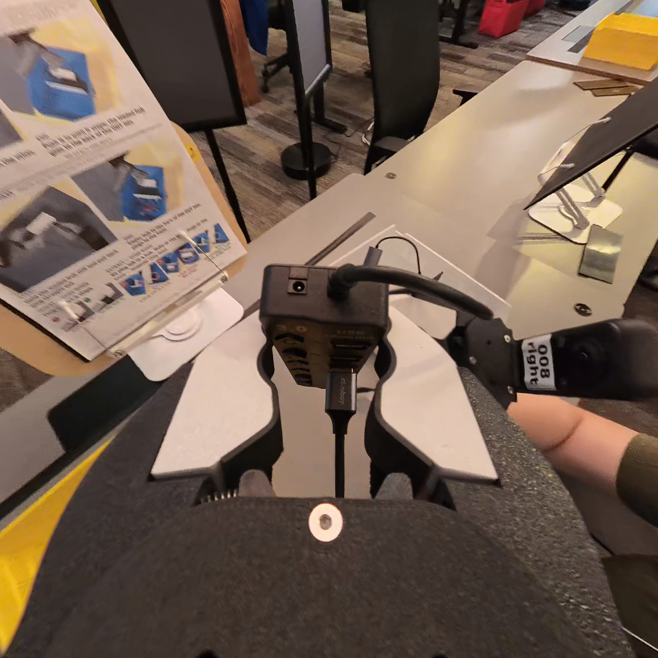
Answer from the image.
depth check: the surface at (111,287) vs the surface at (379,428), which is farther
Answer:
surface at (111,287)
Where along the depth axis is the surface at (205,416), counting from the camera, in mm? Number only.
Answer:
73
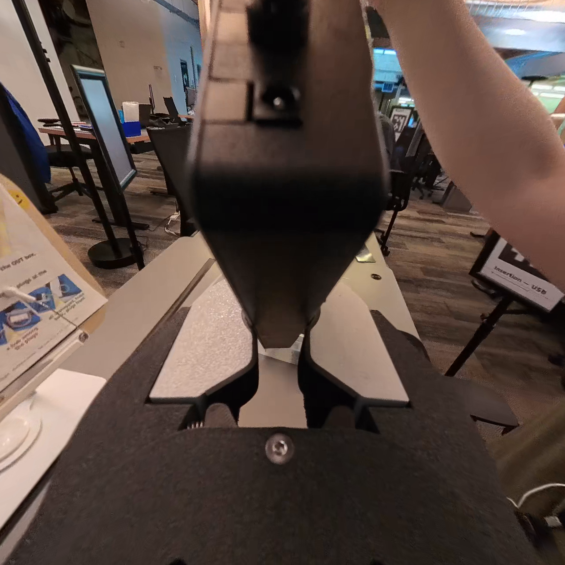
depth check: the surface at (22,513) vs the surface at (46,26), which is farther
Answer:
surface at (46,26)
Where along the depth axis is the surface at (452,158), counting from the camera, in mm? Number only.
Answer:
251
